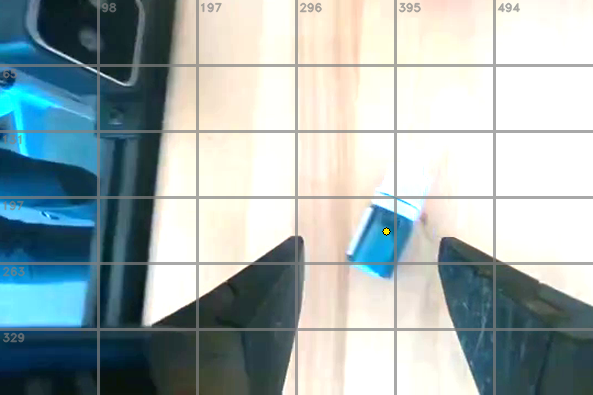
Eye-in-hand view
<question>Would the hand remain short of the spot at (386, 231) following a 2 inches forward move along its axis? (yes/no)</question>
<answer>No</answer>
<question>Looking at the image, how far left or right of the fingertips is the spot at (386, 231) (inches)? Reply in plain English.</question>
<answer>Roughly 0.2 inches to the right.</answer>
